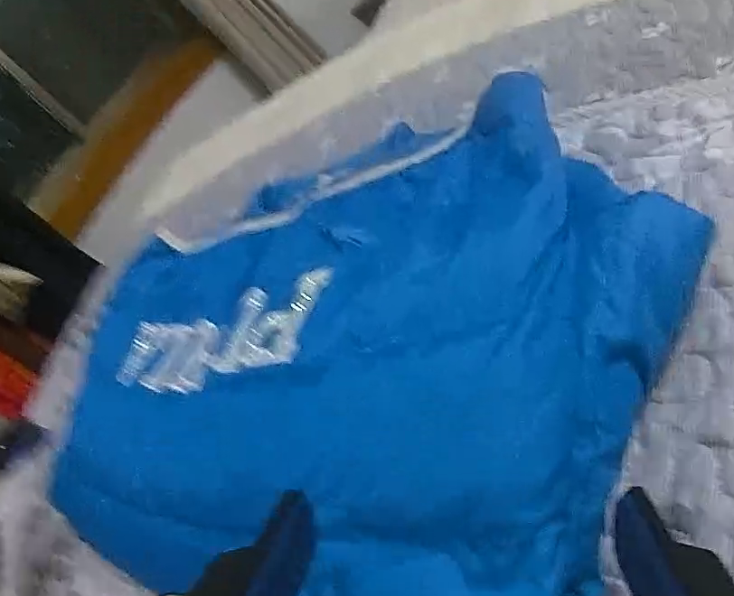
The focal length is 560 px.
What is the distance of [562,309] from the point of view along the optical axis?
0.528 feet

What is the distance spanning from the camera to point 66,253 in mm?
1395

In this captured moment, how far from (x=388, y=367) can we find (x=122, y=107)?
208.0 cm

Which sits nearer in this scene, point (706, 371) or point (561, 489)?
point (561, 489)

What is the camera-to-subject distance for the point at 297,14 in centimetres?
238.2

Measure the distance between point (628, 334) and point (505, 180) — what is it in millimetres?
79

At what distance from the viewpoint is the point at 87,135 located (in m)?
1.846

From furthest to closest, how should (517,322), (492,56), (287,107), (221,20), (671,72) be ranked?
(221,20)
(287,107)
(492,56)
(671,72)
(517,322)

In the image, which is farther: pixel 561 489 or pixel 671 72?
pixel 671 72

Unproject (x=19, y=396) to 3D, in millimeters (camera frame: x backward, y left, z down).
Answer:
(-1233, 929, 228)

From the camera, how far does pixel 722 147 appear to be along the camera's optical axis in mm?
212

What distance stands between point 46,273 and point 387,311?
1434 millimetres

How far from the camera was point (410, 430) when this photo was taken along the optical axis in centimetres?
16.6

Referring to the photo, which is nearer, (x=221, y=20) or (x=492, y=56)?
(x=492, y=56)

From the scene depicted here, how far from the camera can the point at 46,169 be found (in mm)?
1746

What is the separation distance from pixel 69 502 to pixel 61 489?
0.94 inches

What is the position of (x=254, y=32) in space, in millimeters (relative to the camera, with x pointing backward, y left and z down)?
(-2079, 500, -1093)

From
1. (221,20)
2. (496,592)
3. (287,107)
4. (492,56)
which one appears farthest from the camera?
(221,20)

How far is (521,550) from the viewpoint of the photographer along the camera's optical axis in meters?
0.131

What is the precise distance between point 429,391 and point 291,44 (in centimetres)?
234.2

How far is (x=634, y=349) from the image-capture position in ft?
0.507

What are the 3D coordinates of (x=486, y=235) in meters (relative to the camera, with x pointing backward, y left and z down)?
(-0.188, -0.041, -0.022)

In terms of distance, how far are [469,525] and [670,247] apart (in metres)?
0.109
